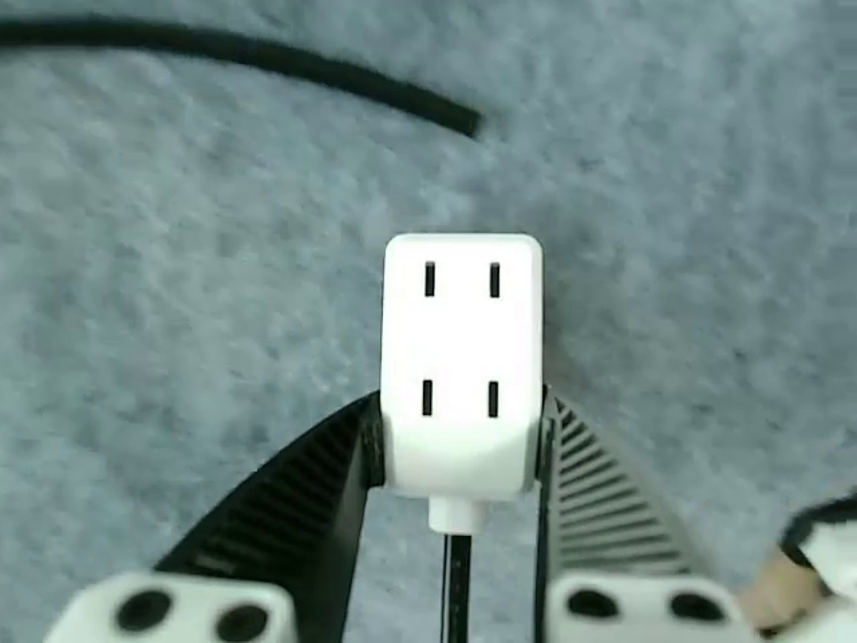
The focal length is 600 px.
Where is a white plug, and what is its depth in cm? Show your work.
Location: (462, 294)
Endpoints: (461, 235), (461, 533)
Size in pixels = 533 - 235 = 298 px
Real size ≈ 6.0 cm
Distance = focal length * real size / size in pixels = 600 * 6.0 / 298 = 12.1 cm
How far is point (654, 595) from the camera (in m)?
0.074
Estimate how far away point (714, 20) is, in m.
0.110
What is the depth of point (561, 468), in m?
0.101
